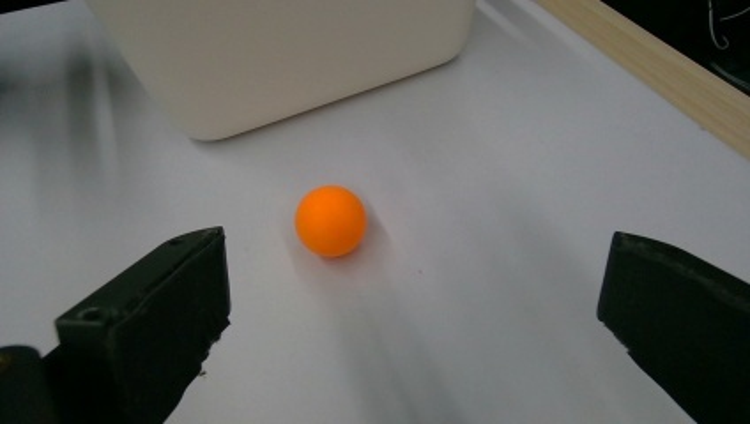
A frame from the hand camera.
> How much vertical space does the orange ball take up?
It's 1.5 inches tall.
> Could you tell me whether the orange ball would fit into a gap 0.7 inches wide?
nope
